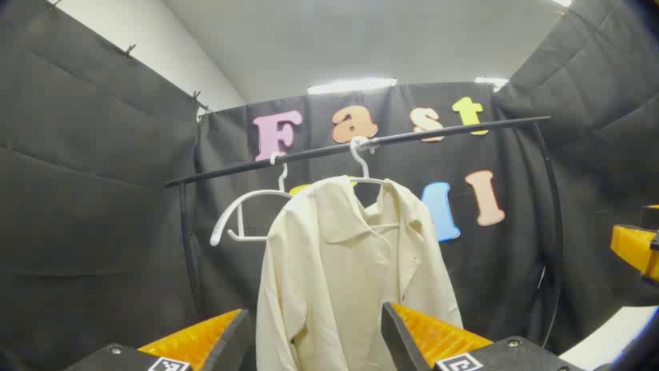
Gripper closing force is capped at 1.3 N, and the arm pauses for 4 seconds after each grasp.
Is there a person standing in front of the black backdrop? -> No, nobody is visible.
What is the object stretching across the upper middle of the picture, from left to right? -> A dark clothes rail
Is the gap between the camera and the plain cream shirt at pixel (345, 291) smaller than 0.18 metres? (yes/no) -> no
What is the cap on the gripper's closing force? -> The gripper's closing force is capped at 1.3 N.
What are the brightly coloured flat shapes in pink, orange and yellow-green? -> Letters of the alphabet
